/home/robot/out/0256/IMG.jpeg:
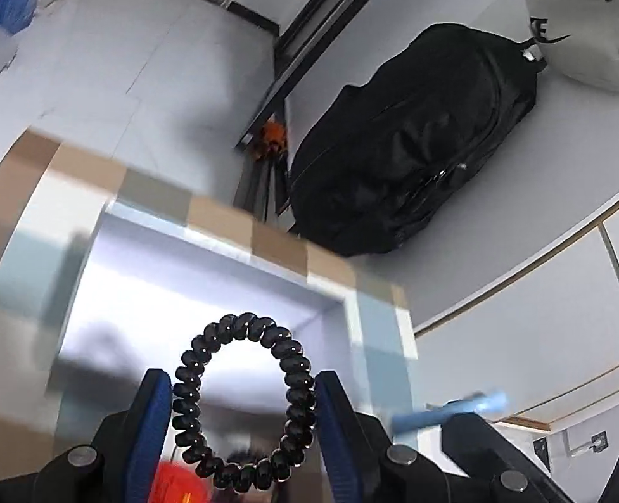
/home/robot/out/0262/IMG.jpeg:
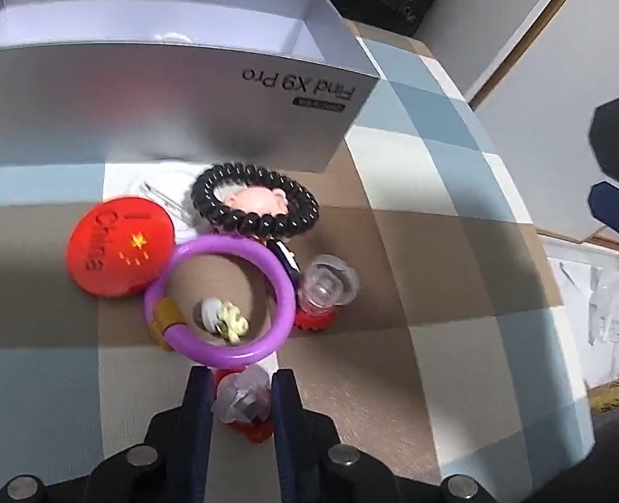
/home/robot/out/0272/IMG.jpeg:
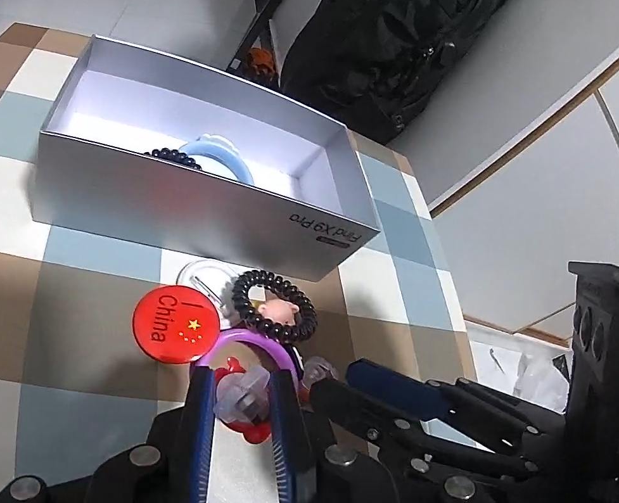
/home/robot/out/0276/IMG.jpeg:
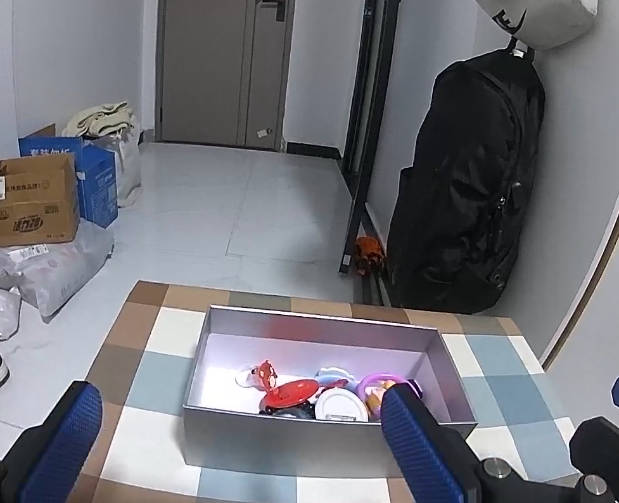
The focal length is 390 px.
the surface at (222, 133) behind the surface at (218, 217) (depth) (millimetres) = 930
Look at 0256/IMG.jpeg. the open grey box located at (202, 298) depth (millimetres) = 269
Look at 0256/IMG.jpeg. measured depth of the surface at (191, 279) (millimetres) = 254
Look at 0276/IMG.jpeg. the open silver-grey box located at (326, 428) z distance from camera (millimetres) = 202
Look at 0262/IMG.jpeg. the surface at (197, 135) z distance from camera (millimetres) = 155
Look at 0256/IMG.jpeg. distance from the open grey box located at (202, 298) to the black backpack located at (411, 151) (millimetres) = 368
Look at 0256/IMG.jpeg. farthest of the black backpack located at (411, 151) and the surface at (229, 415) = black backpack located at (411, 151)
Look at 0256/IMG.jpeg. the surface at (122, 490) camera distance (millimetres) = 59
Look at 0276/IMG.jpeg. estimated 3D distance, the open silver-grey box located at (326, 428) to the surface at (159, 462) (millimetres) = 113
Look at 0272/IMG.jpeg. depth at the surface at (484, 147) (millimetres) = 485
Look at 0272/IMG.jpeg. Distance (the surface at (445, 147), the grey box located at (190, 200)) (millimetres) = 472
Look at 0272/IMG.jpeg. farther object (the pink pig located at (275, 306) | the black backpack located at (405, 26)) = black backpack
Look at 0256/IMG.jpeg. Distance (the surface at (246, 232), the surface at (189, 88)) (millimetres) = 1106
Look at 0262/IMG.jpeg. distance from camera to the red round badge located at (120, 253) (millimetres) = 126
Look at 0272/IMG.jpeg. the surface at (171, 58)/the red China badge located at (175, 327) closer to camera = red China badge located at (175, 327)
